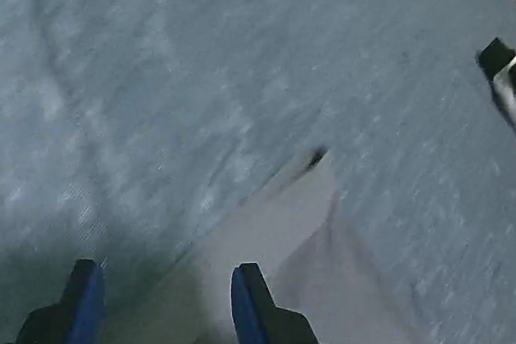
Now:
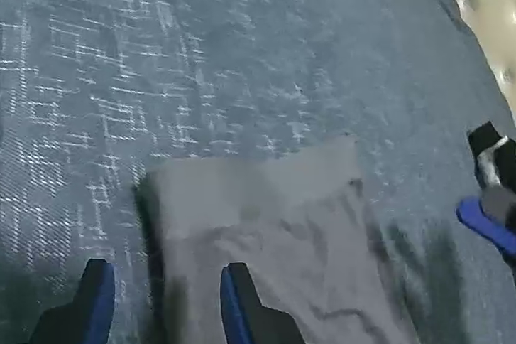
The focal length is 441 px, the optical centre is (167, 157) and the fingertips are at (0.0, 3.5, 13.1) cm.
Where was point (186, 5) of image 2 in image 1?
[81, 66]
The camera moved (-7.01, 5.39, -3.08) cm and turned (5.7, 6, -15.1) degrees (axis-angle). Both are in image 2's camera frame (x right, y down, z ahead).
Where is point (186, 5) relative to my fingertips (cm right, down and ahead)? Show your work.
Match in image 1: (81, 66)
Lens distortion: small
Corrected for the turn = (81, 66) rotated by (-5.7, -6, 15.1) degrees = (56, 84)
Disparity in x = 56 - 186 = -130 px
Pixels from centre = 56 - 167 = -111 px
Depth = (focal length * move right - pixels from centre * move ahead) / disparity = (441 * (-7.01) - (-111) * (-3.08)) / (-130) = (-3091.41 - 341.88) / (-130) = -3433.29 / (-130) = 26.4 cm
Right of the camera ≈ 1.1 cm
Down from the camera ≈ -9.5 cm
Offset = (right, down, depth) - fingertips = (1.1, -9.5, 26.4) - (0.0, 3.5, 13.1) = (1.1, -13.0, 13.3) cm
If I closed now, would that point be between the fingertips? no
